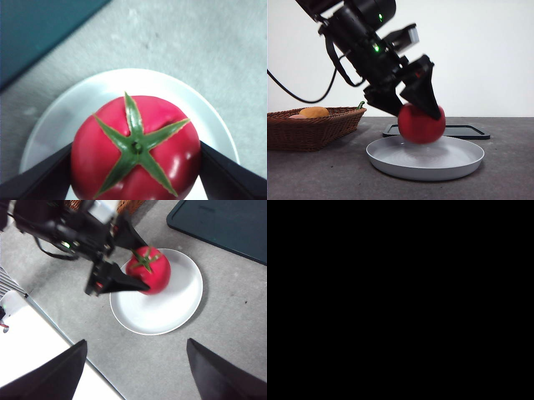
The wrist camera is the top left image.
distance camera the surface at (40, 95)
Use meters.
0.194 m.
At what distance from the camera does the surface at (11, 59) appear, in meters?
0.200 m.
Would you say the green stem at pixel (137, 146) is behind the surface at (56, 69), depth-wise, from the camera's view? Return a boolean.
False
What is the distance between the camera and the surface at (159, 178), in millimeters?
94 mm.
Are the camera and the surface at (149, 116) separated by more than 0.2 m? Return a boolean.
False
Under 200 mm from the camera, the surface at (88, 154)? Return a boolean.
True
